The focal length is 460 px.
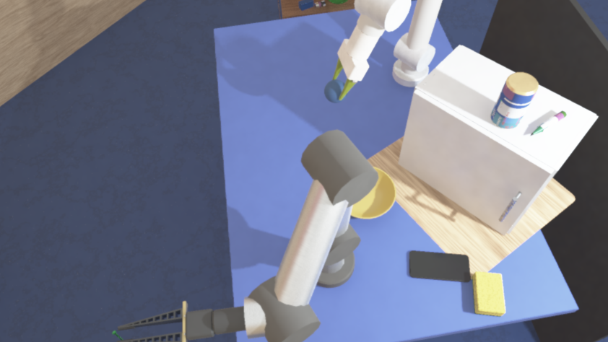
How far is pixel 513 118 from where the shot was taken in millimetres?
1008

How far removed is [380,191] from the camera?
1.33 meters

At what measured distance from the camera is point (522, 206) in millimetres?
1112

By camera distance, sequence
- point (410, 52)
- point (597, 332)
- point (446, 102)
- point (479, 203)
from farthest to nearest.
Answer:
point (597, 332) > point (410, 52) > point (479, 203) > point (446, 102)

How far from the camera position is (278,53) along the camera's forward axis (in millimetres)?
1676

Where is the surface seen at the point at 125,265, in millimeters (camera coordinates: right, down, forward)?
(-880, 468, 2272)

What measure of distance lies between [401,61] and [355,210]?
589mm

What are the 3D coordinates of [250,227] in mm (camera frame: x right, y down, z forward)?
(-150, 160, 1299)

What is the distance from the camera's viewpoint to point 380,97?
1.54 m

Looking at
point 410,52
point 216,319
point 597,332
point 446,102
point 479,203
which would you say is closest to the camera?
point 216,319

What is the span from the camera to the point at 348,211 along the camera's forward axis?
931 mm

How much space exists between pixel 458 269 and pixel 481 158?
303 millimetres

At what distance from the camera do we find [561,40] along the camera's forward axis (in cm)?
151.6

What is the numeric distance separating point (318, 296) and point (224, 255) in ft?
3.87

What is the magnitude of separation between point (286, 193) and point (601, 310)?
1.14 metres

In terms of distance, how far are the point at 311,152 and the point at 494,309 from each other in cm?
64.0

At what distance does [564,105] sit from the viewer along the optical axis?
3.523 feet

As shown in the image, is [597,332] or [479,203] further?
[597,332]

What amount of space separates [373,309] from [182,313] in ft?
1.64

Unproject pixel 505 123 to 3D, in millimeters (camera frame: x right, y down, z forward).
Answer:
(455, -106, 1026)

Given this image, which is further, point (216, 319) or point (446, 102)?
point (446, 102)

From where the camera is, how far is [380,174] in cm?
132.8
